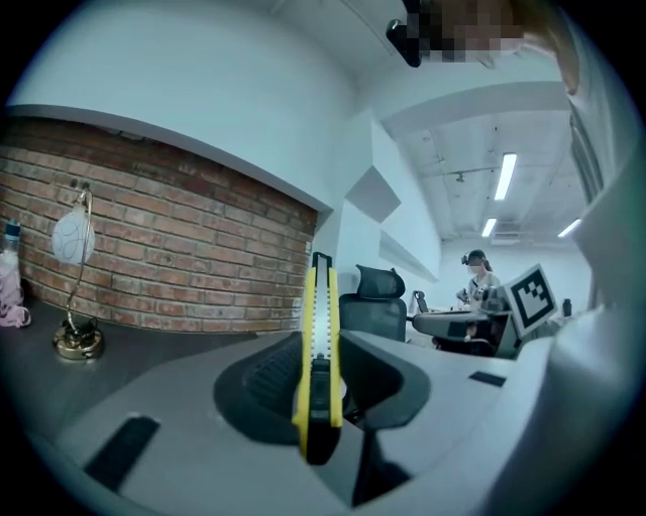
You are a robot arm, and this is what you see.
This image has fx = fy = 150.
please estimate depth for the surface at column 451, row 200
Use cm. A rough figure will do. 272 centimeters
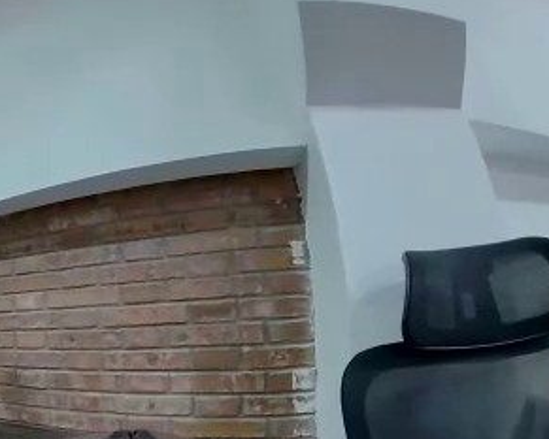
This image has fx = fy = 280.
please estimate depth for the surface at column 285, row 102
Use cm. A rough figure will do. 70 centimeters
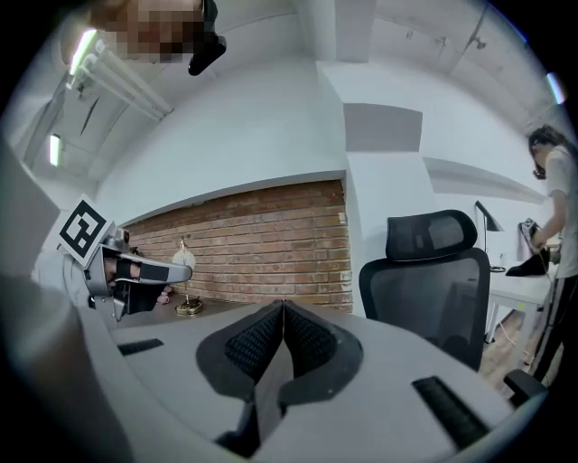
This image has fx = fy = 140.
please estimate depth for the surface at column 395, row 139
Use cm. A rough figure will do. 46 centimeters
